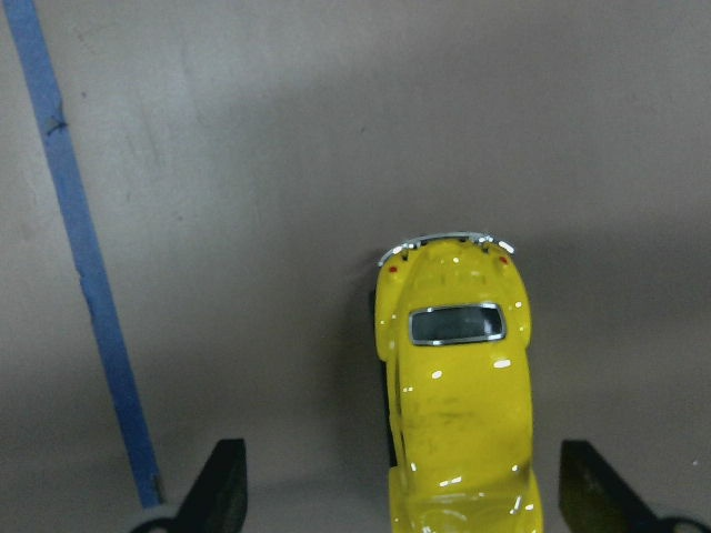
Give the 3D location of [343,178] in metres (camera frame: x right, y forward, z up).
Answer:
(-0.006, 0.174, 0.030)

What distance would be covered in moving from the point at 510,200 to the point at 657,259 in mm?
53

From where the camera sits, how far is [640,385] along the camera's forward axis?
0.179 meters

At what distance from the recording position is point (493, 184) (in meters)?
0.172

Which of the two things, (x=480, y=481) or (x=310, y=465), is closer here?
(x=480, y=481)

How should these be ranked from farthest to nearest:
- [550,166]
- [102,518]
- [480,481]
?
[102,518] > [550,166] > [480,481]

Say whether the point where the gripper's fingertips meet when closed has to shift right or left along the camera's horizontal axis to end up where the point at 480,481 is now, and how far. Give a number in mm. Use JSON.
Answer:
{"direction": "right", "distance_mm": 23}

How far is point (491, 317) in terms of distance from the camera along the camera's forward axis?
14.7cm

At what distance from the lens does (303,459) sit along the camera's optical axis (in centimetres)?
18.9

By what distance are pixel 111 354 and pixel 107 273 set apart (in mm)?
30

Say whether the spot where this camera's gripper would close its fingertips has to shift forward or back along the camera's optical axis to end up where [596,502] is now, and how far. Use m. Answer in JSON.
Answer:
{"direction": "back", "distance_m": 0.038}

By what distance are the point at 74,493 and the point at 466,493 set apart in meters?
0.150

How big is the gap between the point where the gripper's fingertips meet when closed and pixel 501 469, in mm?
31

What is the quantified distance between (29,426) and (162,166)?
0.113m

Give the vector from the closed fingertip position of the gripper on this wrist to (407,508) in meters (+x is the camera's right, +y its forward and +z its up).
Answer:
(0.002, -0.008, -0.014)

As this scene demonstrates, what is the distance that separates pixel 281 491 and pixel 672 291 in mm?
156

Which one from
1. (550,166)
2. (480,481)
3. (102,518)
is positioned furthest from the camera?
(102,518)

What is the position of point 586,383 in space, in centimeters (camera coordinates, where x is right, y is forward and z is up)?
(7.9, 18.0, -4.1)

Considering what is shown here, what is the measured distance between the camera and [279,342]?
0.184m

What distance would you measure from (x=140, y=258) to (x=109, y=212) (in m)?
0.019

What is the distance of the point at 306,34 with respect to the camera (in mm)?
169

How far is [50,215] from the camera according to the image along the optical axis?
0.182 m

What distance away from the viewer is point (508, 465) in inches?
5.84

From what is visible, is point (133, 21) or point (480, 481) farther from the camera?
point (133, 21)

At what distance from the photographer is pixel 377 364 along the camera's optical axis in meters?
0.182

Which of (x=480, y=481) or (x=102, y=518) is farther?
(x=102, y=518)

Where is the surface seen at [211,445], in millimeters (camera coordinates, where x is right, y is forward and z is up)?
(-55, 191, -67)
